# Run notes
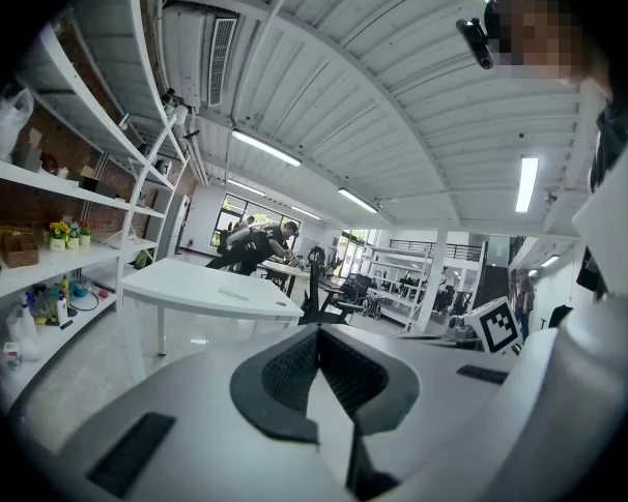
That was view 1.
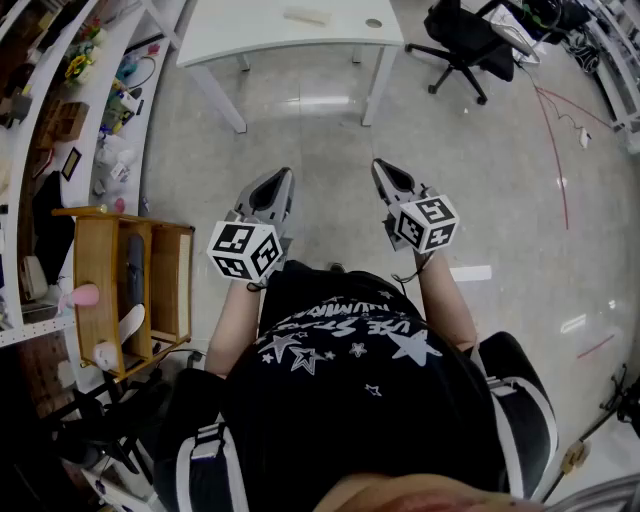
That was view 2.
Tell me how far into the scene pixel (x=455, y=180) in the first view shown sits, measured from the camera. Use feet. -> The depth of pixel (x=455, y=180) in the first view shown is 6.5 feet.
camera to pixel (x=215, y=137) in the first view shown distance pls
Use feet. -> Pixel (x=215, y=137) in the first view shown has a depth from the camera of 8.6 feet.
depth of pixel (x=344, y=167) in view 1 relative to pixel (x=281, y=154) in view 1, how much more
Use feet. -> The difference in camera distance, pixel (x=344, y=167) in view 1 minus pixel (x=281, y=154) in view 1, is 1.8 feet.
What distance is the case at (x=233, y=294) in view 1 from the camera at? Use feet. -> Seen from the camera, the case at (x=233, y=294) in view 1 lies at a depth of 2.2 feet.
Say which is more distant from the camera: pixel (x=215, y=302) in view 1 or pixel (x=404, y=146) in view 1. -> Of pixel (x=215, y=302) in view 1 and pixel (x=404, y=146) in view 1, the more distant from the viewpoint is pixel (x=404, y=146) in view 1.
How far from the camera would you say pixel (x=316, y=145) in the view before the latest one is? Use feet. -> Judging by eye, pixel (x=316, y=145) in the view before the latest one is 7.9 feet from the camera.
